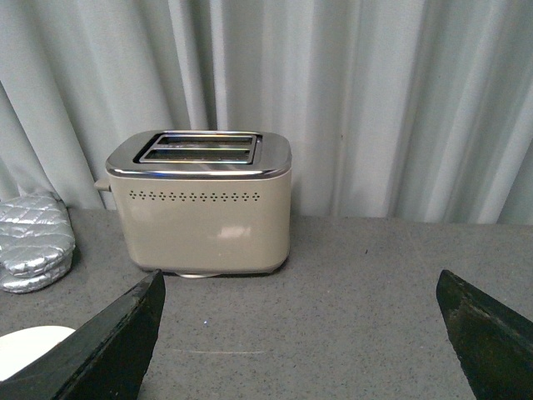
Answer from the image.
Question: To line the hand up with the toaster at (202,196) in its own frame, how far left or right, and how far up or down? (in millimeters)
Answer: 91 mm to the left; 133 mm down

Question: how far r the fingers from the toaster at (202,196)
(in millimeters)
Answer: approx 336 mm

